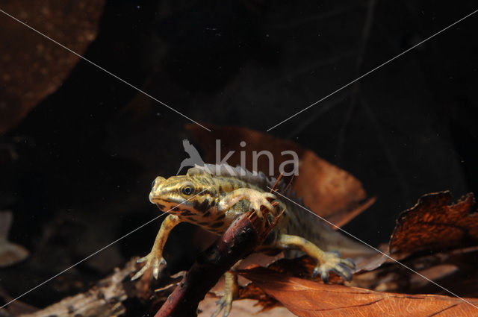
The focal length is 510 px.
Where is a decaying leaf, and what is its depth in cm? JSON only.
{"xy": [311, 174], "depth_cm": 10.4}
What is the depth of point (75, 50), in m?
0.089
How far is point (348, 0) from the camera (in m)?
0.104
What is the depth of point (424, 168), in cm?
10.4
